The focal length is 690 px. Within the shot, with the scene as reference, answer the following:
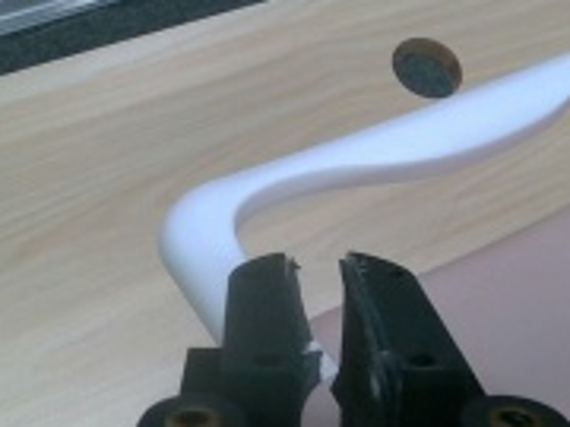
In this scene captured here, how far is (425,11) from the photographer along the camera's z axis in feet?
1.627

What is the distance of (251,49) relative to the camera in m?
0.452

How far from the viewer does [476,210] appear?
1.420ft

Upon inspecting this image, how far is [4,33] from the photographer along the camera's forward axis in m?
1.213

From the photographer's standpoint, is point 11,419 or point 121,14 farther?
point 121,14

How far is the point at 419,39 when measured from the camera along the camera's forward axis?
0.486m

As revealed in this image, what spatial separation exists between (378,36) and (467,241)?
155mm

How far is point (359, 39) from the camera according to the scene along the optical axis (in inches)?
18.64

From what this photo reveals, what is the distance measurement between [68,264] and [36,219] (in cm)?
3.2

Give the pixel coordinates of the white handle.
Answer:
(467, 128)

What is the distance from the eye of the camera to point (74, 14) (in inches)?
49.83

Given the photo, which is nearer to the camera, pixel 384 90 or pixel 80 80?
pixel 80 80

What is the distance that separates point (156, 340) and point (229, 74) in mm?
178

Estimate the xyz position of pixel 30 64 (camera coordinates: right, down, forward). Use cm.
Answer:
(-44.7, -25.9, 120.4)

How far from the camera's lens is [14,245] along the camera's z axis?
1.195 feet

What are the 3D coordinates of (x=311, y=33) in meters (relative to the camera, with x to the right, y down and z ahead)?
(0.017, -0.119, 0.468)

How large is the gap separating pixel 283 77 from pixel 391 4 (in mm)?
104

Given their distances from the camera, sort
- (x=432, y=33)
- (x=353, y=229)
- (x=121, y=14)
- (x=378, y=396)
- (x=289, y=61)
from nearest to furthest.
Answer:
(x=378, y=396) < (x=353, y=229) < (x=289, y=61) < (x=432, y=33) < (x=121, y=14)
